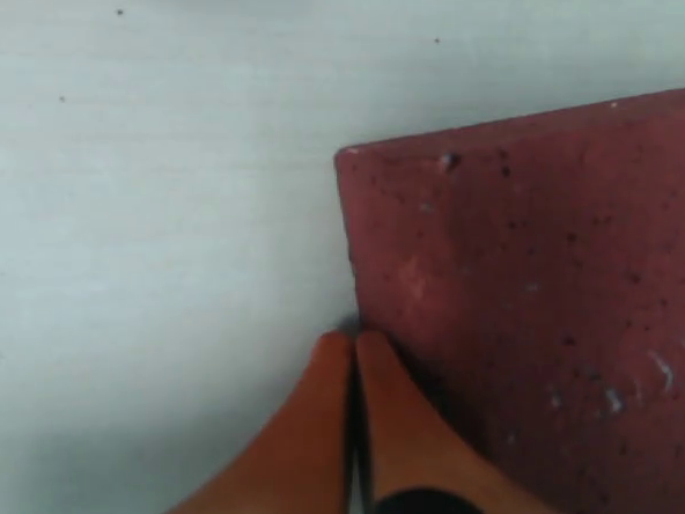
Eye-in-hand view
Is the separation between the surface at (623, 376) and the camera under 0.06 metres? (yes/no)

no

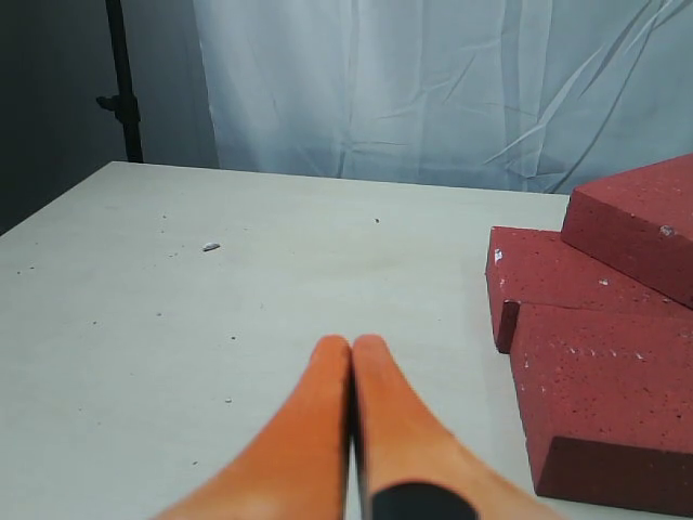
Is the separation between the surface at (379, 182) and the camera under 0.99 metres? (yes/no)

yes

